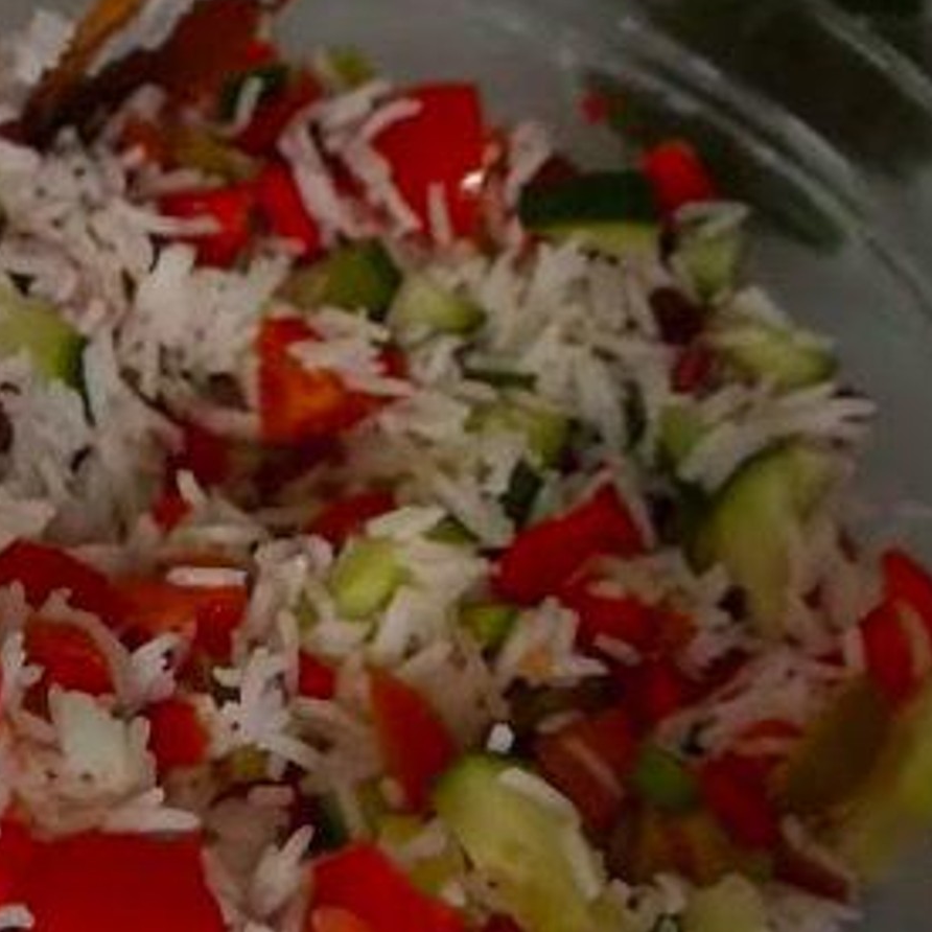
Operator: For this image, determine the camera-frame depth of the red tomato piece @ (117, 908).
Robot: around 40.5 centimeters
